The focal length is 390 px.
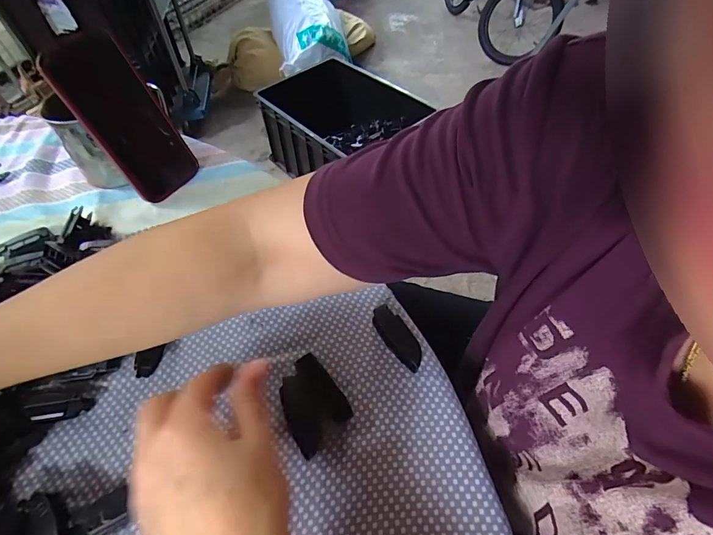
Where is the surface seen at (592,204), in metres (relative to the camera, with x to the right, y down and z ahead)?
(0.111, -0.030, 0.194)

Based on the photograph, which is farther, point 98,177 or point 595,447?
point 98,177

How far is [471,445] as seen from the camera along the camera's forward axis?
0.891ft

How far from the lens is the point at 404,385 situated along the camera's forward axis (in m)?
0.294

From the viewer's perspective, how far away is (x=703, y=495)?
0.547ft

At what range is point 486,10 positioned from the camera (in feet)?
7.098

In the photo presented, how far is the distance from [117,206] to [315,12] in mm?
2027

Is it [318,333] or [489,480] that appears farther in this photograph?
[318,333]

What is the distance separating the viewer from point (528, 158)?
189 mm

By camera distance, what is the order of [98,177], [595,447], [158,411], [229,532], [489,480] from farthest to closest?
[98,177] > [489,480] > [595,447] > [158,411] > [229,532]

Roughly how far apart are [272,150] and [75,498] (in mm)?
1672

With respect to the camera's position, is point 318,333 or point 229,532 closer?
point 229,532

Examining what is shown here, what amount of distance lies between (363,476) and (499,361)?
0.118 m

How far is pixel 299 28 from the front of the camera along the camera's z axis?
1.879 metres

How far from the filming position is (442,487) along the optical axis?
0.256 metres

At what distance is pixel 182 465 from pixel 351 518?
122mm

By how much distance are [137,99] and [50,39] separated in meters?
1.715

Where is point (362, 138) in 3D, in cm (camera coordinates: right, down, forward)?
(2.0, -49.9, 149.6)

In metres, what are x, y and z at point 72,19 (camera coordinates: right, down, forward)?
(-1.119, -0.973, 1.430)

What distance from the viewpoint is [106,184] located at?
431 mm

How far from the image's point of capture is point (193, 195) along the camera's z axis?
419 mm

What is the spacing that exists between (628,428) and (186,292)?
0.790 ft

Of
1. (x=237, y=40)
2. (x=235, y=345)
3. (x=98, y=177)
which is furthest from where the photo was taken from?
(x=237, y=40)
